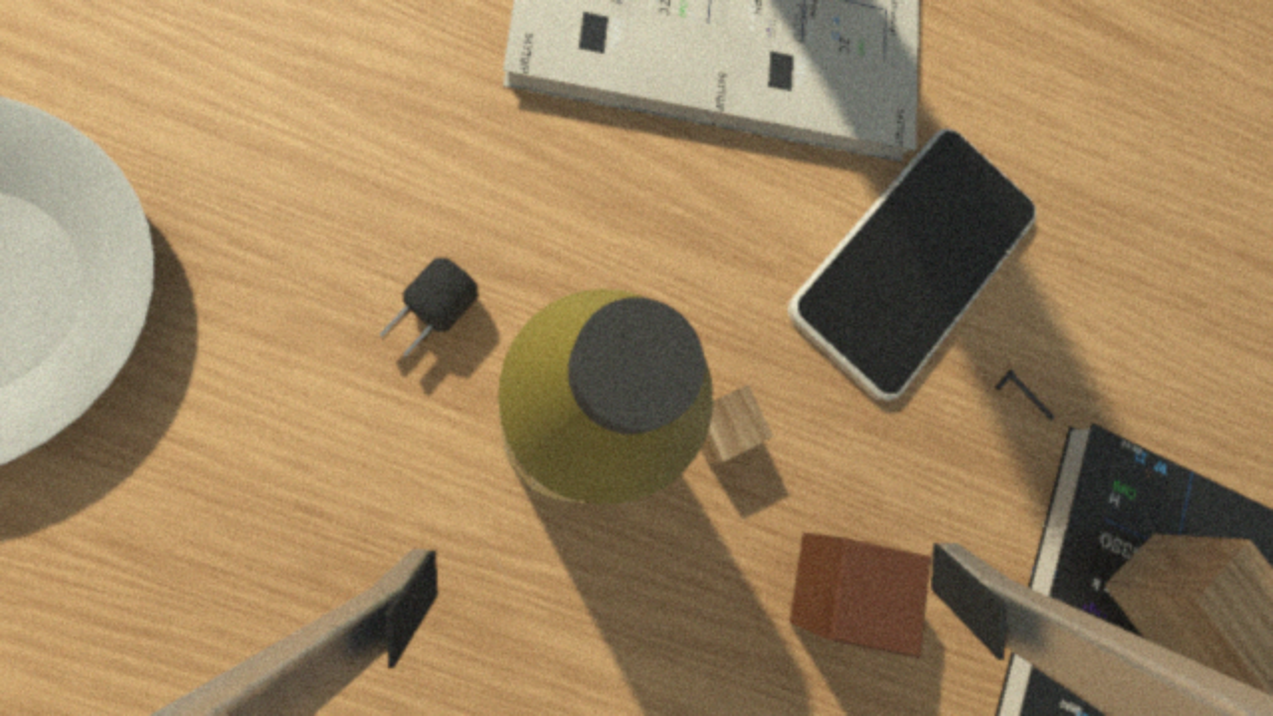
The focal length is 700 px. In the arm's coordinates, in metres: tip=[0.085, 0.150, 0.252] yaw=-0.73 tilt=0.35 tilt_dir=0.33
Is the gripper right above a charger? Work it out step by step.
Charger: pixel (436, 299)
Spot straight below the gripper: (597, 533)
Gap right in the image ≈ -0.069 m
Gap up in the image ≈ 0.097 m
Image right, in the arm's axes = (cos(yaw), sin(yaw)) = (cos(-0.73), sin(-0.73)) = (0.745, -0.667)
Image up, in the arm's axes = (-sin(yaw), cos(yaw)) = (0.667, 0.745)
Move = gap right * image right + gap up * image up = -0.069 * (0.745, -0.667) + 0.097 * (0.667, 0.745) = (0.013, 0.118) m
New position = tip + move = (0.085, 0.150) + (0.013, 0.118) = (0.098, 0.268) m
Length of the move = sqrt(0.013^2 + 0.118^2) = 0.119 m
Lined up (within 0.02 m)? 0.119 >= 0.02, so no
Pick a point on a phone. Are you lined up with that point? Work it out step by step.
Phone: pixel (913, 265)
Spot straight below the gripper: (597, 533)
Gap right in the image ≈ 0.159 m
Gap up in the image ≈ 0.126 m
Image right, in the arm's axes = (cos(yaw), sin(yaw)) = (cos(-0.73), sin(-0.73)) = (0.745, -0.667)
Image up, in the arm's axes = (-sin(yaw), cos(yaw)) = (0.667, 0.745)
Move = gap right * image right + gap up * image up = 0.159 * (0.745, -0.667) + 0.126 * (0.667, 0.745) = (0.202, -0.012) m
New position = tip + move = (0.085, 0.150) + (0.202, -0.012) = (0.287, 0.138) m
Length of the move = sqrt(0.202^2 + (-0.012)^2) = 0.202 m
Lined up (within 0.02 m)? 0.202 >= 0.02, so no
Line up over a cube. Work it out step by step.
Cube: pixel (734, 426)
Spot straight below the gripper: (597, 533)
Gap right in the image ≈ 0.057 m
Gap up in the image ≈ 0.044 m
Image right, in the arm's axes = (cos(yaw), sin(yaw)) = (cos(-0.73), sin(-0.73)) = (0.745, -0.667)
Image up, in the arm's axes = (-sin(yaw), cos(yaw)) = (0.667, 0.745)
Move = gap right * image right + gap up * image up = 0.057 * (0.745, -0.667) + 0.044 * (0.667, 0.745) = (0.072, -0.005) m
New position = tip + move = (0.085, 0.150) + (0.072, -0.005) = (0.157, 0.145) m
Length of the move = sqrt(0.072^2 + (-0.005)^2) = 0.072 m
Lined up to begin with (within 0.02 m)? 0.072 >= 0.02, so no
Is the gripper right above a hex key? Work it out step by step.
Hex key: pixel (1027, 392)
Spot straight below the gripper: (597, 533)
Gap right in the image ≈ 0.218 m
Gap up in the image ≈ 0.064 m
Image right, in the arm's axes = (cos(yaw), sin(yaw)) = (cos(-0.73), sin(-0.73)) = (0.745, -0.667)
Image up, in the arm's axes = (-sin(yaw), cos(yaw)) = (0.667, 0.745)
Move = gap right * image right + gap up * image up = 0.218 * (0.745, -0.667) + 0.064 * (0.667, 0.745) = (0.205, -0.098) m
New position = tip + move = (0.085, 0.150) + (0.205, -0.098) = (0.290, 0.052) m
Length of the move = sqrt(0.205^2 + (-0.098)^2) = 0.227 m
Lined up (within 0.02 m)? 0.227 >= 0.02, so no
